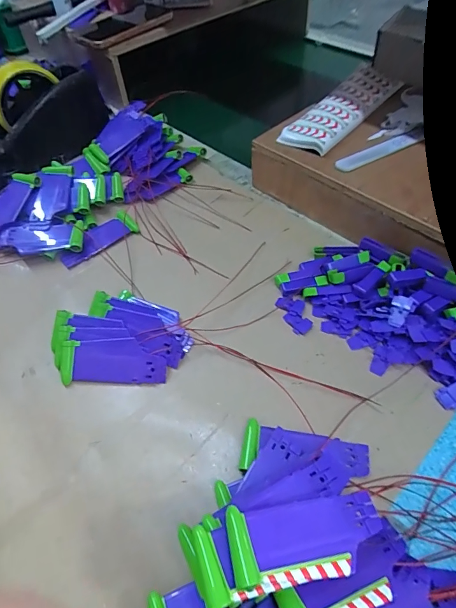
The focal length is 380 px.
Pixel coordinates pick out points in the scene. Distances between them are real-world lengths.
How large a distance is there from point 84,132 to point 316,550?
53.6 centimetres

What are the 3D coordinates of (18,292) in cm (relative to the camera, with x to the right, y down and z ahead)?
(-21.9, -1.2, 39.4)

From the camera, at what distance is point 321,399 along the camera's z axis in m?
0.301

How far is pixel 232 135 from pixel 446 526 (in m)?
0.724

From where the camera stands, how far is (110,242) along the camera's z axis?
418mm

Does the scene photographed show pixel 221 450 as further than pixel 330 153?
No

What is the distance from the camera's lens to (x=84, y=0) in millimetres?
602

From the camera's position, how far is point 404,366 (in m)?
0.304

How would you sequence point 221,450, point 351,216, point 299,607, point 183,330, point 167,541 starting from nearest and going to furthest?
point 299,607, point 167,541, point 221,450, point 183,330, point 351,216

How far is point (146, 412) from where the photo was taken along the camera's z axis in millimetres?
305

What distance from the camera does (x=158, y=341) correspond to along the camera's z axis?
1.061 ft

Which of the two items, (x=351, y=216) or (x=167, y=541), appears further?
(x=351, y=216)

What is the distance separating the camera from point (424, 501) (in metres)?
0.253

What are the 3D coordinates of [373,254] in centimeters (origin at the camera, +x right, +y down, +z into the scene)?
(14.0, -4.7, 36.1)

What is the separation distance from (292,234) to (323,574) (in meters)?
0.305

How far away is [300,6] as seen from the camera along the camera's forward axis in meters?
0.693

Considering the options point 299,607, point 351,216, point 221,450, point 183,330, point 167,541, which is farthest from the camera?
point 351,216

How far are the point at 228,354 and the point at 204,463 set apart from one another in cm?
8.9

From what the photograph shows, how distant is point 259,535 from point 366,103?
1.467 feet

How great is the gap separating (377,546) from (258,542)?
0.084 m

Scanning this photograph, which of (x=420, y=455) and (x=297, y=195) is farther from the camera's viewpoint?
(x=297, y=195)

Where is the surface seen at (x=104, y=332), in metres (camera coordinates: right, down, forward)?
(-0.106, 0.025, 0.325)

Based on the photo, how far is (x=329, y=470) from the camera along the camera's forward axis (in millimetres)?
242
